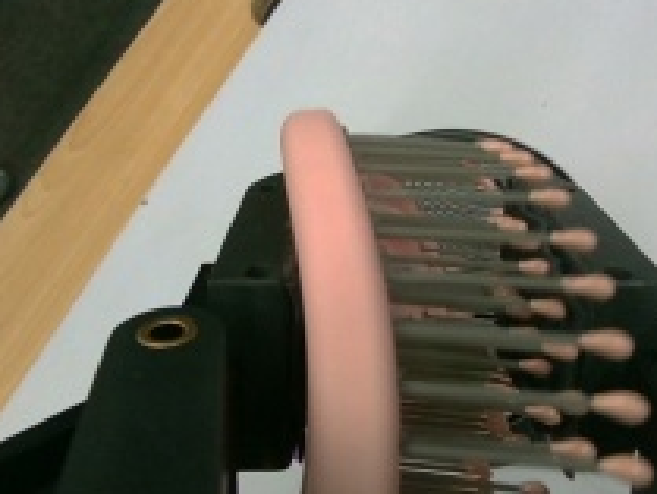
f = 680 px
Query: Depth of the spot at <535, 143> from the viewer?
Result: 0.301 meters
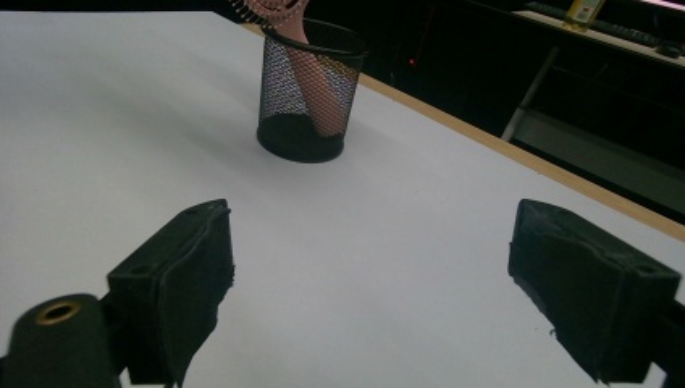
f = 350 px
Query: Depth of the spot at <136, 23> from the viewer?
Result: 0.499 meters
